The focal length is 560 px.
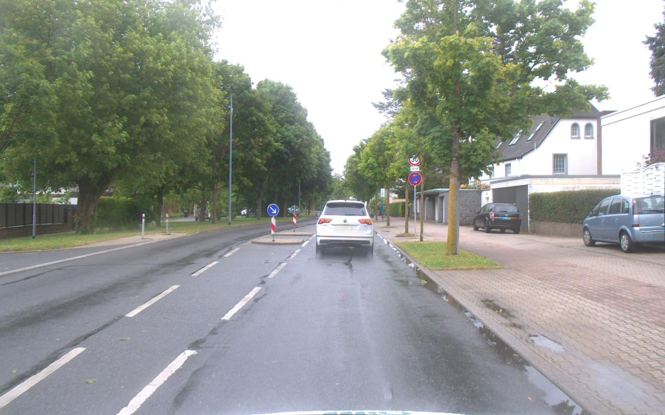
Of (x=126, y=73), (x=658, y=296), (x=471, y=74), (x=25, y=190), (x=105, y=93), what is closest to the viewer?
(x=658, y=296)

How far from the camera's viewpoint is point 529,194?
96.5 ft

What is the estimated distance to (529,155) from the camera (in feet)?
155

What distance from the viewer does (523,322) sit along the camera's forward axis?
725 cm

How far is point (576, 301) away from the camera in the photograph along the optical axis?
28.1 feet

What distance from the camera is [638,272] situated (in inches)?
449

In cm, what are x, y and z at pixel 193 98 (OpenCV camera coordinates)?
(-763, -532, 2952)

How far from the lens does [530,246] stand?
18.5 m

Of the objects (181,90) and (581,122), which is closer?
(181,90)

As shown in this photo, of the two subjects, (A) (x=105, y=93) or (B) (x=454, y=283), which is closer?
(B) (x=454, y=283)

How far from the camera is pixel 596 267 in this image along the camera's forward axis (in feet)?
41.2

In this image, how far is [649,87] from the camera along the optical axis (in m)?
39.6

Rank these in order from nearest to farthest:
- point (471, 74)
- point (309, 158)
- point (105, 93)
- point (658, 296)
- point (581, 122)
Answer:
point (658, 296), point (471, 74), point (105, 93), point (581, 122), point (309, 158)

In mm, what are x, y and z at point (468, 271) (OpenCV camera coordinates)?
(2940, 1442, 12587)

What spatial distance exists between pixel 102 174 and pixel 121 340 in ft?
86.0

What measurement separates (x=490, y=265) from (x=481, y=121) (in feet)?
13.6

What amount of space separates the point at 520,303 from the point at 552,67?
9.33 m

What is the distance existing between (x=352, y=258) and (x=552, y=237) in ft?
33.5

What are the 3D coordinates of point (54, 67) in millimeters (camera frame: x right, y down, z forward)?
(-11842, -5461, 23372)

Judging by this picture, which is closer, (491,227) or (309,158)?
(491,227)

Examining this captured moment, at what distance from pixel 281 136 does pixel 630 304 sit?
137ft

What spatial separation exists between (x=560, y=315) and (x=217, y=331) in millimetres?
4510

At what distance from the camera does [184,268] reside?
1267 centimetres
